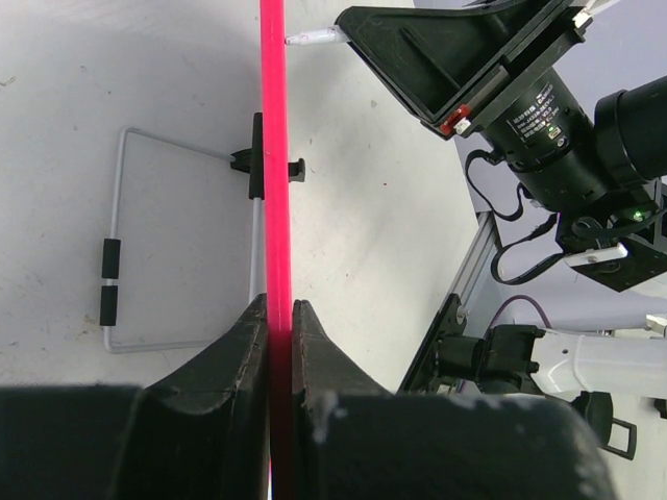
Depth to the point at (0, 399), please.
roughly 1.2 in

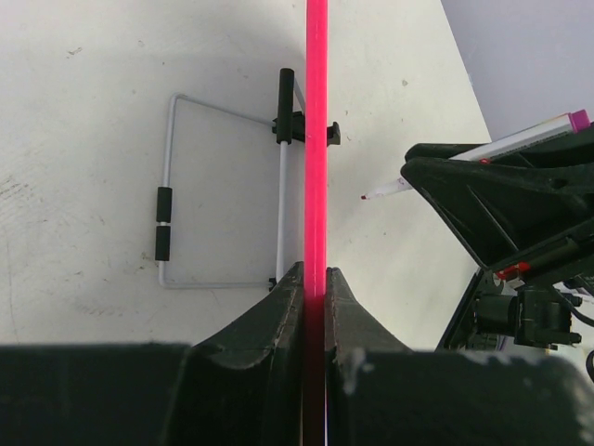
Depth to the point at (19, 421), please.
roughly 1.3 in

